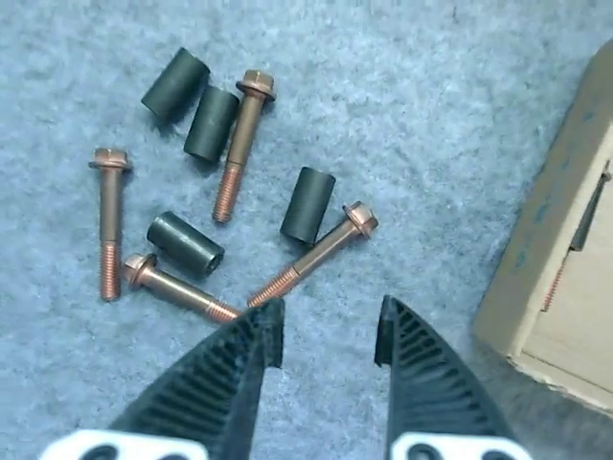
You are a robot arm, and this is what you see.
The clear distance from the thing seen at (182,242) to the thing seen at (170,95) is 4 centimeters.
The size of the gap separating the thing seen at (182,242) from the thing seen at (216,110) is 3 centimeters.
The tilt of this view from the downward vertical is 6 degrees.
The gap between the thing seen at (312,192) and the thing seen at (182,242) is 3 centimeters.
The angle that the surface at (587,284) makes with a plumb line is 89 degrees.
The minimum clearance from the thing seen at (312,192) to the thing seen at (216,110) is 4 centimeters.
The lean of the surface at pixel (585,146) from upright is 0 degrees.
